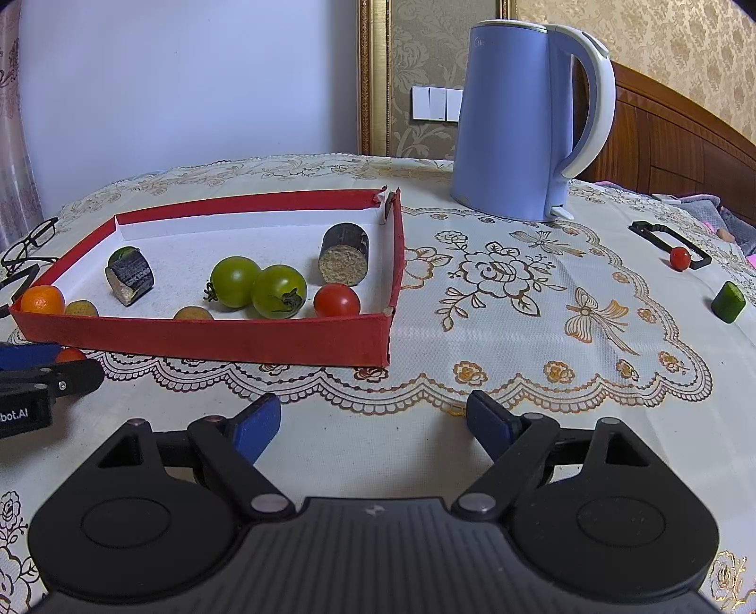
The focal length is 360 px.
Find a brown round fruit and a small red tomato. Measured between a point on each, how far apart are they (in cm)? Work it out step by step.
Brown round fruit: pixel (195, 310), depth ≈ 19.0 cm
Small red tomato: pixel (334, 299), depth ≈ 19.5 cm
Gap across the image ≈ 8.3 cm
Depth gap = 19.5 − 19.0 = 0.5 cm
Distance = √(gap across the image² + depth gap²) = √(8.3² + 0.5²) = 8.3 cm
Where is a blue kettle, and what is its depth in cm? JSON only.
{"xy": [515, 158], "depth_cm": 32.4}
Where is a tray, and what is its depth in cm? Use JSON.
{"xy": [182, 239], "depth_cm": 31.6}
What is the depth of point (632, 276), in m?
0.264
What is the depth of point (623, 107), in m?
0.712
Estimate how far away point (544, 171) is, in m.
0.323
